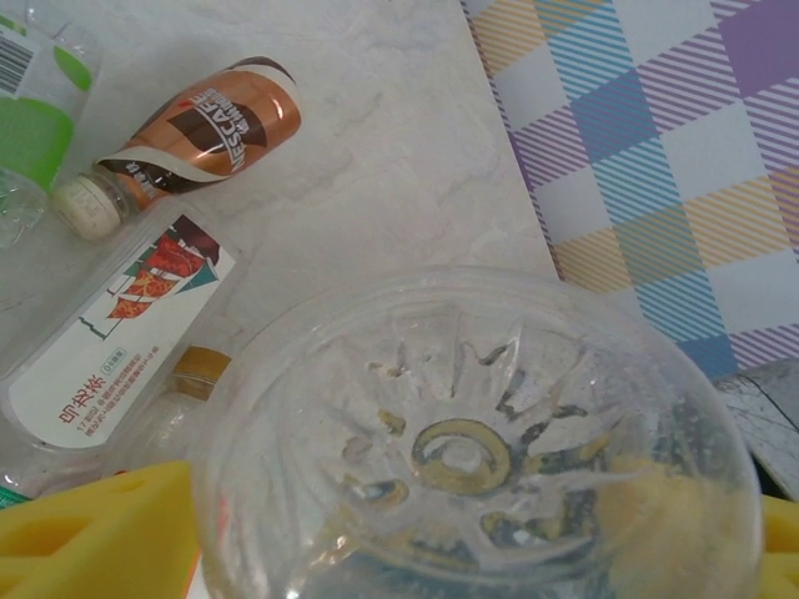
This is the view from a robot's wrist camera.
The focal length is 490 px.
> With respect to the white-labelled bottle at (119, 343), does a rightward slide of the gripper in the camera image move it toward it or away from it?
(A) away from it
(B) toward it
(A)
> If you had to nudge the white-labelled bottle at (119, 343) into the gripper's reach, which direction, left or right, in the camera frame would you nudge it?
(A) right
(B) left
(A)
